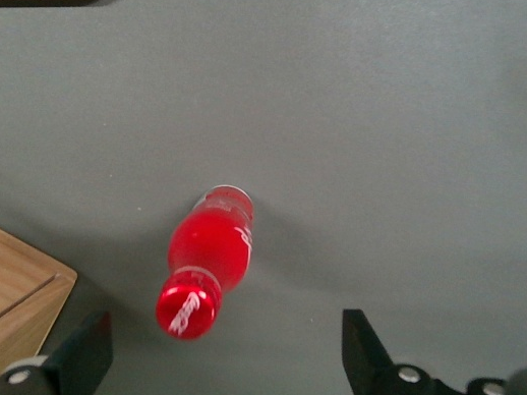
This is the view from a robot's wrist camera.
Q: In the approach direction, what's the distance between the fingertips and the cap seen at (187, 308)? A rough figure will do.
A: About 2 centimetres along the axis.
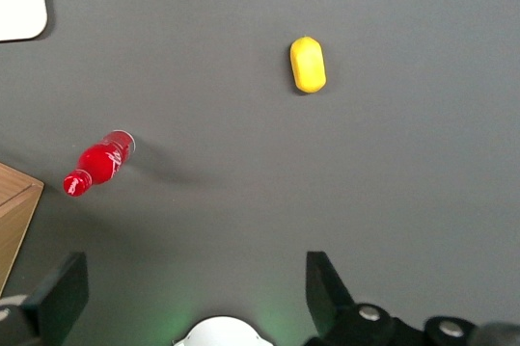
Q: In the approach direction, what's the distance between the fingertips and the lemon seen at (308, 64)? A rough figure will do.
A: About 40 centimetres along the axis.
